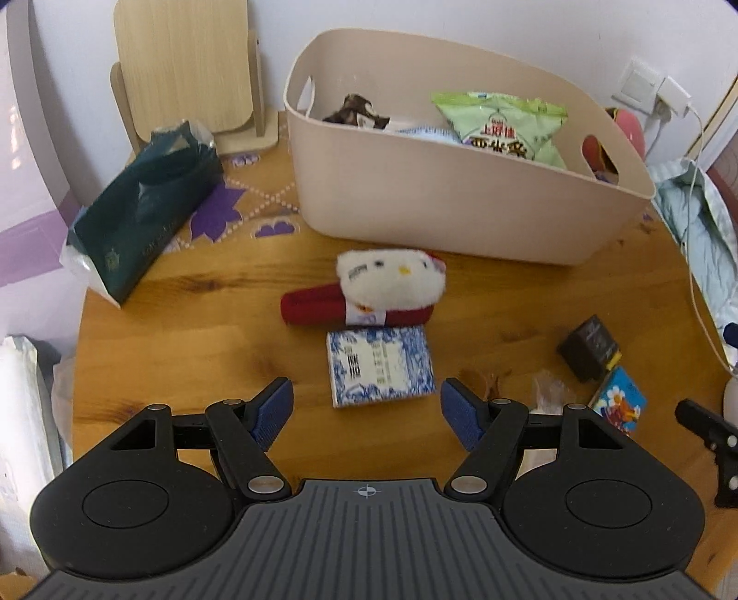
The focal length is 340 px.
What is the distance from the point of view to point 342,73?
0.970 ft

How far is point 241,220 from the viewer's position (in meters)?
0.281

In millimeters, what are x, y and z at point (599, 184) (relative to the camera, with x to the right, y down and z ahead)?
(150, -77, 179)

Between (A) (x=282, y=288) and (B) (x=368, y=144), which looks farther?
(A) (x=282, y=288)

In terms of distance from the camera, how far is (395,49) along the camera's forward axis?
27.8cm

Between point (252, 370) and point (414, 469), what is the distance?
0.126 m

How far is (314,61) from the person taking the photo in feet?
0.818

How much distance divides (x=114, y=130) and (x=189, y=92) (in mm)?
146

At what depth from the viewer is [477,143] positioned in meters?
0.267

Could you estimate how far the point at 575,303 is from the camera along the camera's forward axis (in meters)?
0.280

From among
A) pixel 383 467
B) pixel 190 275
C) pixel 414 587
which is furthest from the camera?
pixel 190 275

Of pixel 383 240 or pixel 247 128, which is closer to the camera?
pixel 383 240

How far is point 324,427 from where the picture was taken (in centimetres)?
21.1

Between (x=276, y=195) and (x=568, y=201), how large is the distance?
0.799 ft

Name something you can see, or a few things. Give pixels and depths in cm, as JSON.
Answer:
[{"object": "round wooden table", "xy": [193, 295], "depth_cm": 24.4}, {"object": "red roll", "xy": [313, 305], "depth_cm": 22.8}, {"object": "beige plastic bin", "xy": [452, 198], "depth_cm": 21.2}, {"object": "blue-and-white patterned box", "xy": [378, 365], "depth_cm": 21.4}]

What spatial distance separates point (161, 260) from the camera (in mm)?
255

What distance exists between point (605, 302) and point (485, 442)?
29.7 centimetres

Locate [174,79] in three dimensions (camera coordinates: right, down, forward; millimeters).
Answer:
(-189, -217, 243)
